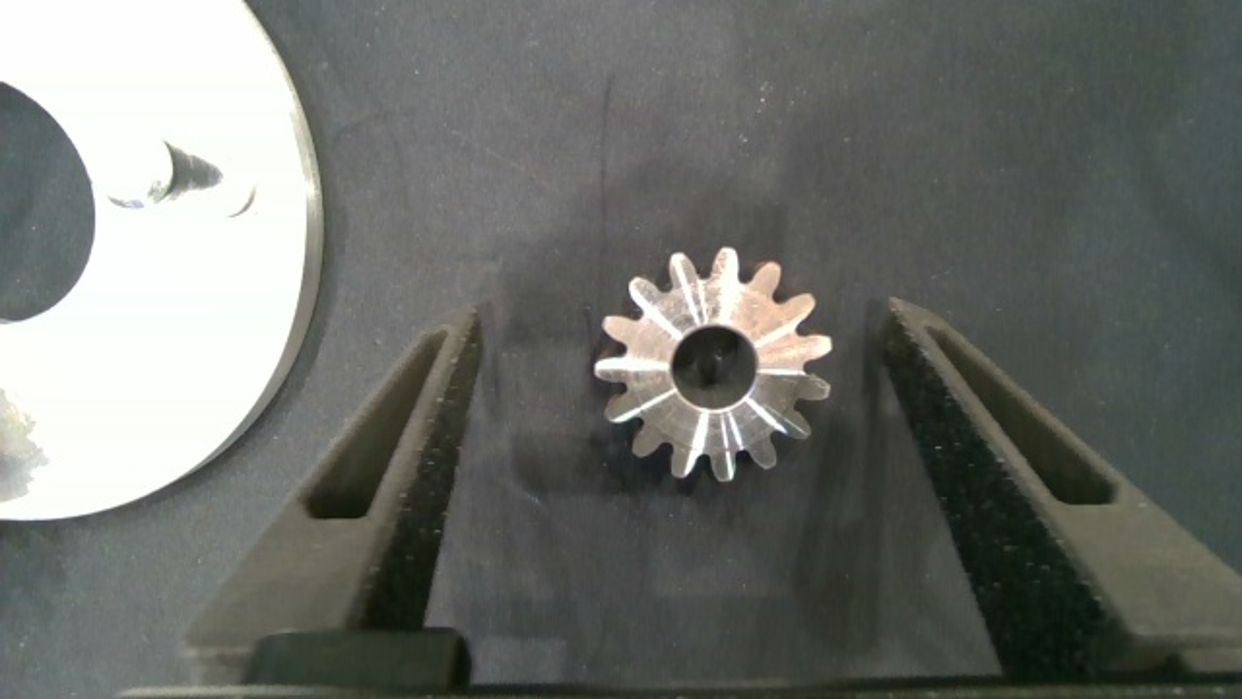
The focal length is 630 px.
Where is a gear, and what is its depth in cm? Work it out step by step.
Location: (709, 369)
Endpoints: (601, 359), (804, 368)
Size in pixels = sqrt((804 - 601)**2 + (368 - 359)**2) = 203 px
True size ~ 3.5 cm
Distance from the camera = focal length * true size / size in pixels = 630 * 3.5 / 203 = 10.9 cm
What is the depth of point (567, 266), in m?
0.13
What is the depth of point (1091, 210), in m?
0.13
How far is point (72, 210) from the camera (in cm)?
13.4
